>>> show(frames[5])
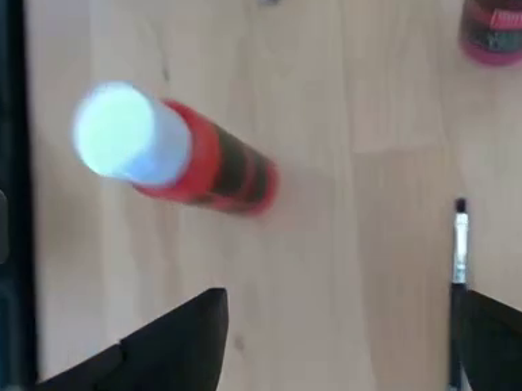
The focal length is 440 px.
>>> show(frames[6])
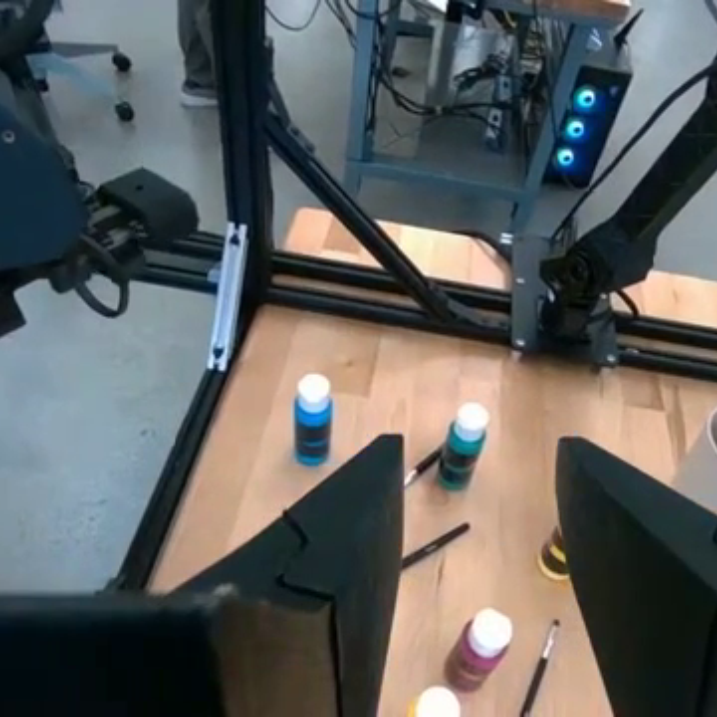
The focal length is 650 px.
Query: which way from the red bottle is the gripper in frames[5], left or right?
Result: right
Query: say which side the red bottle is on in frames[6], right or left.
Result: right
